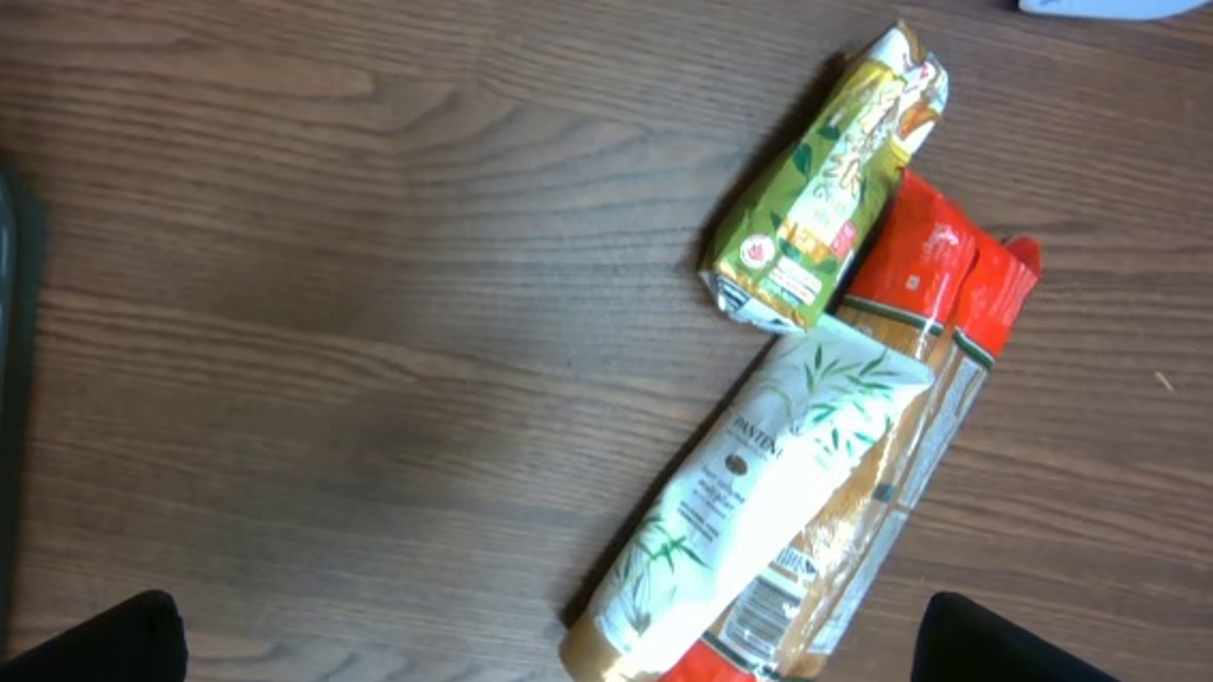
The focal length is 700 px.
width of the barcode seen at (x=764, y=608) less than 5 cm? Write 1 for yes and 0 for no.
1
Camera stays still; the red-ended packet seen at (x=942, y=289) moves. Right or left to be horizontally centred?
Left
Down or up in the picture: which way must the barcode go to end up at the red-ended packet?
Up
